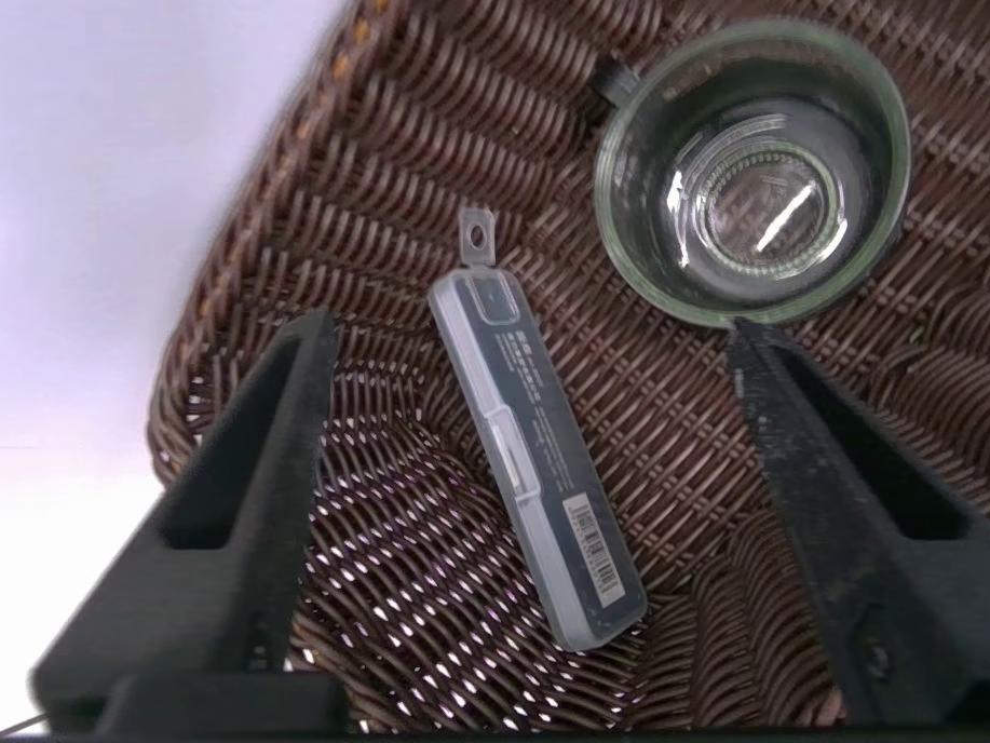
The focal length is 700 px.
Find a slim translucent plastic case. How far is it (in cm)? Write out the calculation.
Pixel: (532, 441)
Endpoints: (460, 268), (611, 641)
Size in pixels = √((611 - 460)² + (641 - 268)²) = 402 px
Physical size ≈ 13.0 cm
Distance = focal length · physical size / size in pixels = 700 · 13.0 / 402 = 22.6 cm
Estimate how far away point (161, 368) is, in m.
0.23
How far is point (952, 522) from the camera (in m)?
0.08
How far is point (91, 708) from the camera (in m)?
0.06
